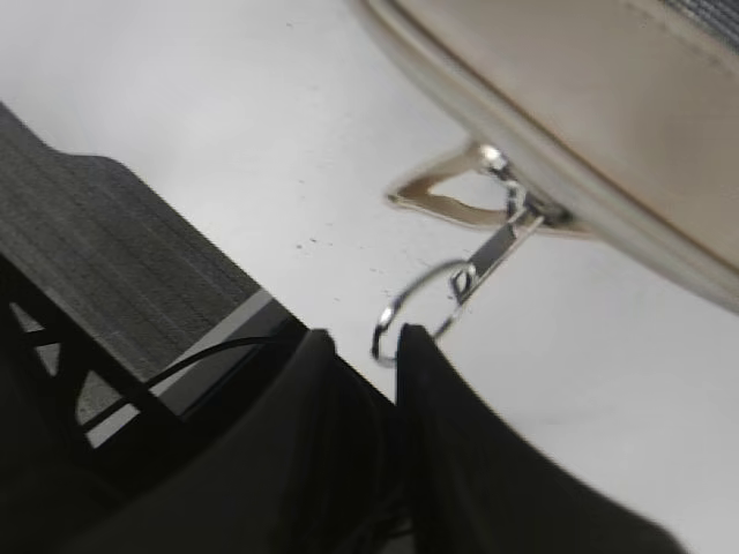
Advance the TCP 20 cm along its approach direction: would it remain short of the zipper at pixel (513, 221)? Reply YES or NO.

NO.

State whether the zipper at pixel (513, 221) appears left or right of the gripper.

I'm going with right.

